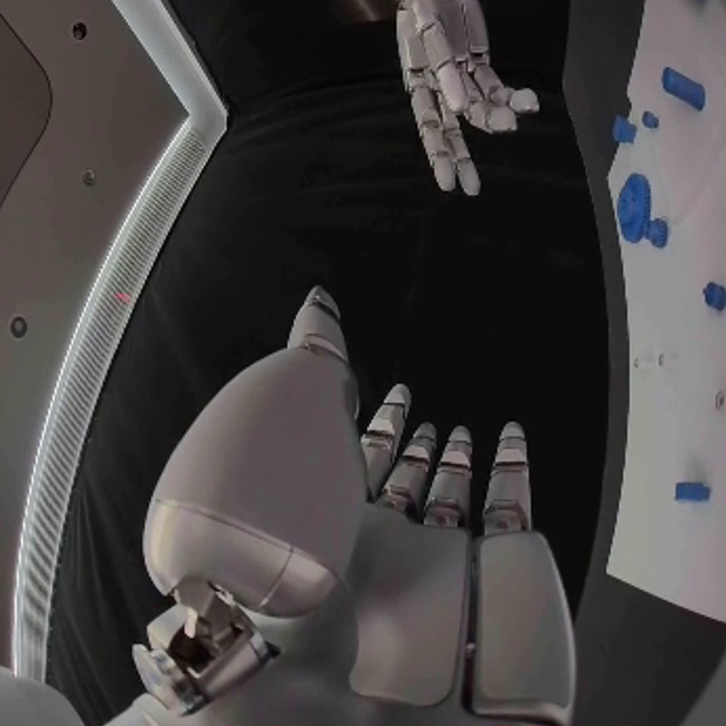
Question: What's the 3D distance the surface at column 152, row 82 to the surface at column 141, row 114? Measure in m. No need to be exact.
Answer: ~0.14 meters.

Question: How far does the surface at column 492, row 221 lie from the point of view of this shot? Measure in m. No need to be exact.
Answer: ~0.51 meters.

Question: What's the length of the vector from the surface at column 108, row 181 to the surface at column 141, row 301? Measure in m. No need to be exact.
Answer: ~0.48 meters.

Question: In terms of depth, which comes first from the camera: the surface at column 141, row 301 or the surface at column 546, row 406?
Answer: The surface at column 546, row 406.

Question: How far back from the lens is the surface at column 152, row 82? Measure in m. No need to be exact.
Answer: ~0.81 meters.

